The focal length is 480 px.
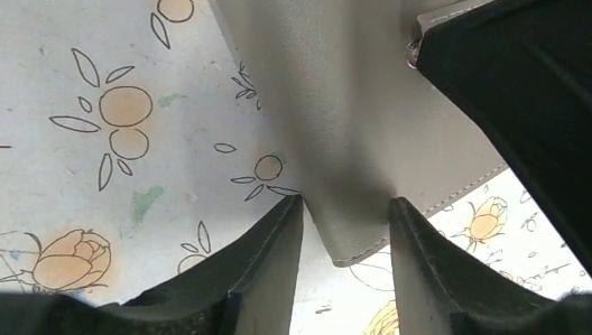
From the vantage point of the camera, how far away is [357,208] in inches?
6.07

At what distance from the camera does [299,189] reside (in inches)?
6.00

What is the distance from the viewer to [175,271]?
147 mm

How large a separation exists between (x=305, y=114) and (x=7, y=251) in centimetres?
8.4

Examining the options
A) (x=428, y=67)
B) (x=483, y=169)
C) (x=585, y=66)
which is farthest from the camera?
(x=483, y=169)

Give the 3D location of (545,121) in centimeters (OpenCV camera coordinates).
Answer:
(5.1, -0.9, 9.3)

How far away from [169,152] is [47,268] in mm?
43

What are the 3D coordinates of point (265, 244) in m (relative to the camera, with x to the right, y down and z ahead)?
(-0.006, 0.016, 0.105)

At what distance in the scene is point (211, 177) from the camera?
143 millimetres

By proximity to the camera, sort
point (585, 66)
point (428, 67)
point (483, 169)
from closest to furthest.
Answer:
point (585, 66) < point (428, 67) < point (483, 169)

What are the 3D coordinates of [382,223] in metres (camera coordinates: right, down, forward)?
(0.029, 0.019, 0.159)

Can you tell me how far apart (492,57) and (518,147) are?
0.02 meters

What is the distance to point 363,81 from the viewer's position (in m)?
0.14

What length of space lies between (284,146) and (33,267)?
2.88 inches

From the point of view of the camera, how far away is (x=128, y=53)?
0.422 ft

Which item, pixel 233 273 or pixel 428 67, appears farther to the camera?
pixel 428 67

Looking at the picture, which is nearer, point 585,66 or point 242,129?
point 585,66

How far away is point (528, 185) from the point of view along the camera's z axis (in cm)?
9.7

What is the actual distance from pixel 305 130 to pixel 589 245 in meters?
0.08

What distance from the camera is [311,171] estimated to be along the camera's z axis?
0.15m

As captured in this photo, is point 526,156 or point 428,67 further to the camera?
point 428,67

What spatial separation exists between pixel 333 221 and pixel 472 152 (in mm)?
52

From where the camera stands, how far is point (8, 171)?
0.417 ft
